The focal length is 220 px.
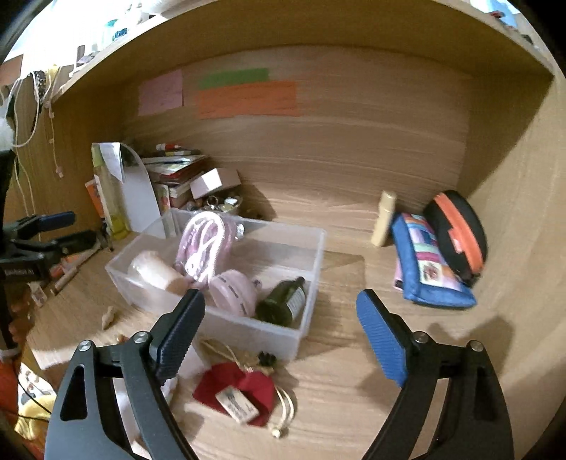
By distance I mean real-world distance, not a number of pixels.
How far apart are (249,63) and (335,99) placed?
16.6cm

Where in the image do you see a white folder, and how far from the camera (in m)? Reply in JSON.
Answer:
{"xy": [142, 197], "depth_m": 0.364}

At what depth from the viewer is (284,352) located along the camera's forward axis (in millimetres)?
198

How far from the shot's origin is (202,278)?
0.280 m

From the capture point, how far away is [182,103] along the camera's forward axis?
36.5 centimetres

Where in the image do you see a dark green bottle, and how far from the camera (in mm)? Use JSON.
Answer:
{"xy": [283, 303], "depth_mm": 224}

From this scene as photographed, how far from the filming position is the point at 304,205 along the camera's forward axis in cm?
42.6

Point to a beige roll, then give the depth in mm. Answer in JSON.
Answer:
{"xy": [152, 271], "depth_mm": 237}

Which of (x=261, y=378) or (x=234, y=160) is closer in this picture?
(x=261, y=378)

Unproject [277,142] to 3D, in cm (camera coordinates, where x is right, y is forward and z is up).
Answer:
(-0.4, 37.2, 16.9)

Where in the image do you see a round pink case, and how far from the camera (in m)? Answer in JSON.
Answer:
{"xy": [235, 290], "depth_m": 0.203}

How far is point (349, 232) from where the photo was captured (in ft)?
1.362

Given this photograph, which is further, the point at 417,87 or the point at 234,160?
the point at 234,160

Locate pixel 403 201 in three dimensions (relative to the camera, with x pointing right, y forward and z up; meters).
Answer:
(0.230, 0.359, 0.064)

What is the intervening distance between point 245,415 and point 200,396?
0.173 ft

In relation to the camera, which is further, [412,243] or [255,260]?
[255,260]

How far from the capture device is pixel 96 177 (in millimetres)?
316

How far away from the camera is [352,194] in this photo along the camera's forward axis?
38.6 centimetres

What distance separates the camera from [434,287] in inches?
8.67

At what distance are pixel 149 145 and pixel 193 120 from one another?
0.508ft

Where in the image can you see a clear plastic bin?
[315, 247]

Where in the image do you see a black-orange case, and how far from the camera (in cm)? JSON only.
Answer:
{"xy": [456, 233], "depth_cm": 21.8}

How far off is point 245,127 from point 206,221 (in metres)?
0.199
